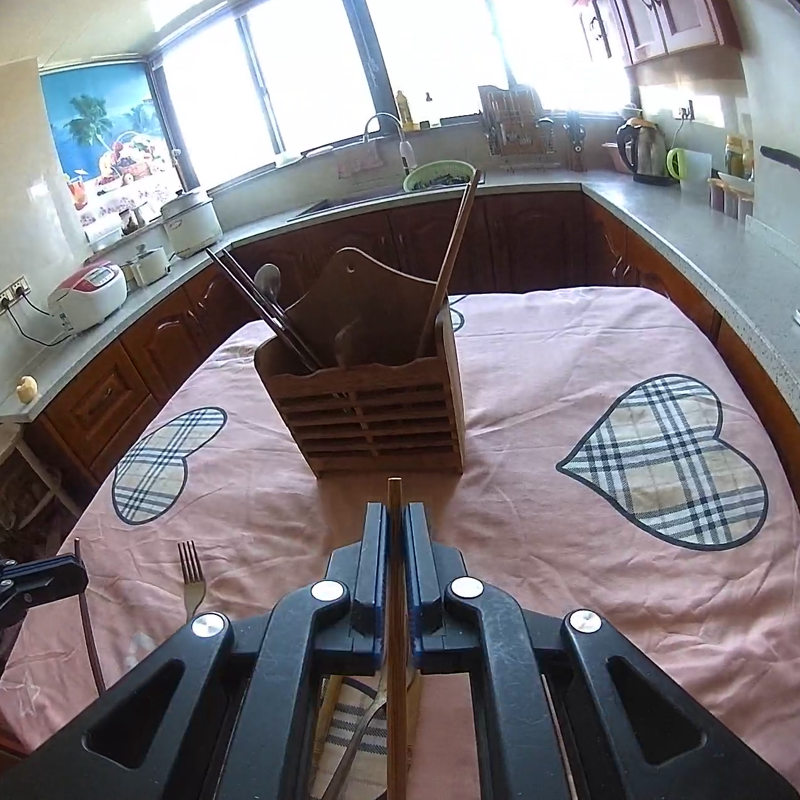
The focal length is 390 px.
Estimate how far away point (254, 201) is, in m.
1.756
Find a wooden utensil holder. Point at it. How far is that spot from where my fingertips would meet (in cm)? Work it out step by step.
Where the fingertips would meet: at (392, 520), depth ≈ 12.9 cm
Wooden utensil holder: at (369, 415), depth ≈ 28.4 cm
Ahead = object depth - fingertip depth = 28.4 - 12.9 = 15.5 cm
Right of the fingertips ≈ -1.5 cm
Down from the fingertips ≈ -3.5 cm
Distance = √(ahead² + right² + down²) = √(15.5² + (-1.5)² + (-3.5)²) = 16.0 cm
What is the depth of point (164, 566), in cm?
29.1
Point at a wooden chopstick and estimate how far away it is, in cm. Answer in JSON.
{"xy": [446, 267], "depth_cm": 24.8}
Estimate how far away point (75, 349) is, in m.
0.892
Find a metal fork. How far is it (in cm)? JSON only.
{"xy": [194, 585], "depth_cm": 27.1}
